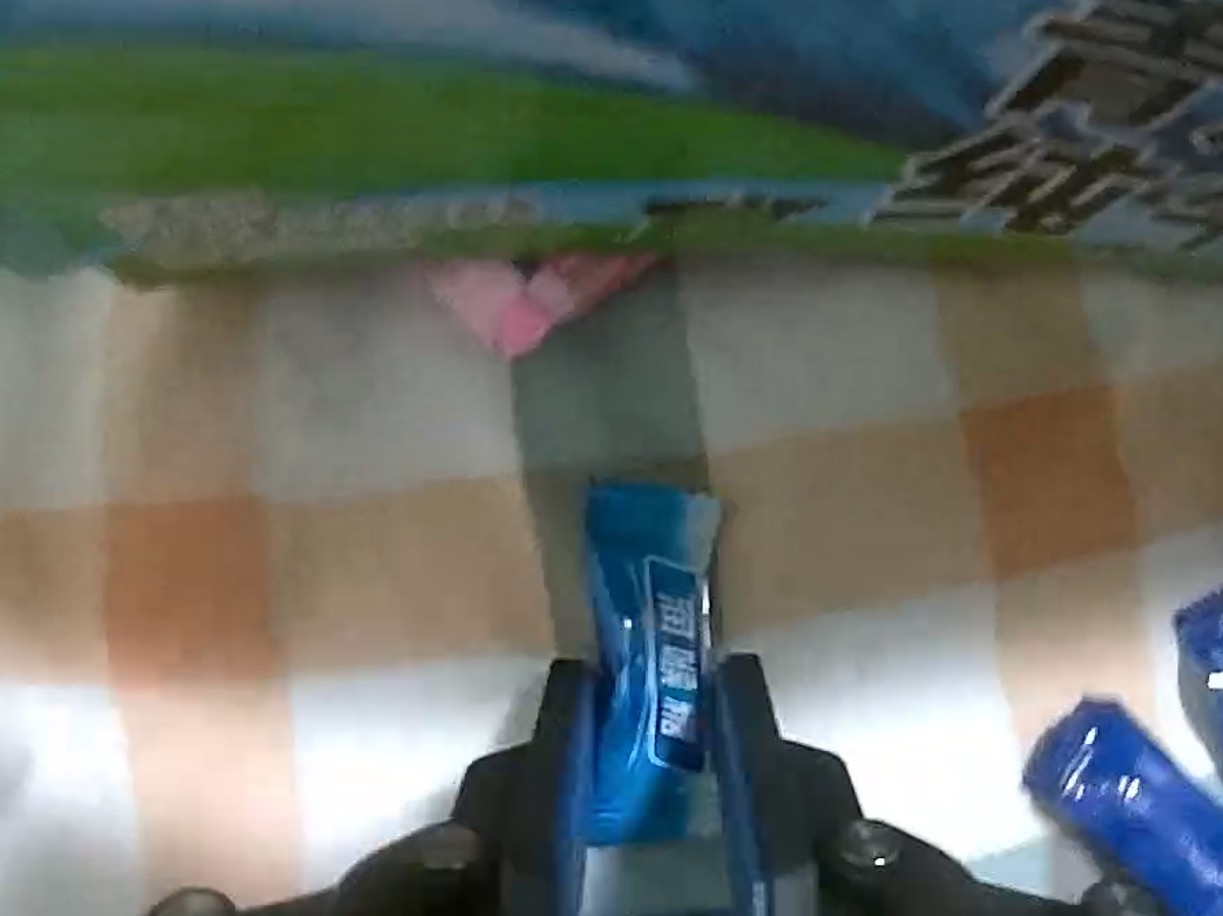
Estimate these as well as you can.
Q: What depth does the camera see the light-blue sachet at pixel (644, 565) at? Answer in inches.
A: 4.8 in
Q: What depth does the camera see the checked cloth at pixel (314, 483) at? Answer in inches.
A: 5.0 in
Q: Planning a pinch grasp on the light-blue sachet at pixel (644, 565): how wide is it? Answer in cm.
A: 1.6 cm
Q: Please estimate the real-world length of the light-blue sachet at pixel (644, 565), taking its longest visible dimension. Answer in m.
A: 0.053 m
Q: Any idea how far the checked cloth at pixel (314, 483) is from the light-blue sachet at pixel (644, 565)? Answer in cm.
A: 5.4 cm
